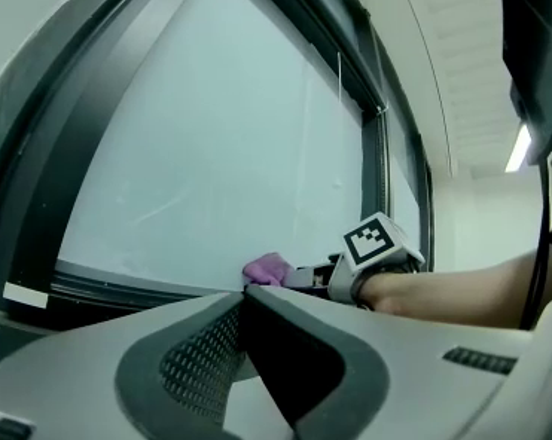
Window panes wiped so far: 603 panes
Compare the depth of pixel (351,223) and pixel (164,43); which is closer to the camera?
pixel (164,43)

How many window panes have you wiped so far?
I have wiped 603 panes so far.

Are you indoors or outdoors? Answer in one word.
Indoors

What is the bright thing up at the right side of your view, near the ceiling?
A ceiling light

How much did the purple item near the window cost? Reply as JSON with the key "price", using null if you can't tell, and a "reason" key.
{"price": null, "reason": "The price can't be told from the photo."}

I need to know which of pixel (424,70) and the cloth at pixel (267,268) is farther from the camera.
pixel (424,70)

